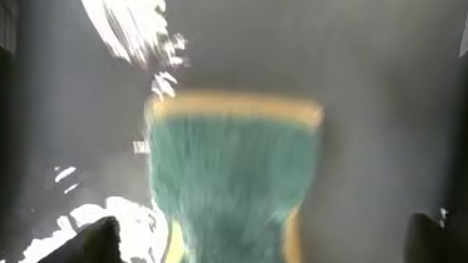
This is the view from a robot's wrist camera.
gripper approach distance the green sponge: 0.03 meters.
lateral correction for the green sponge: Left.
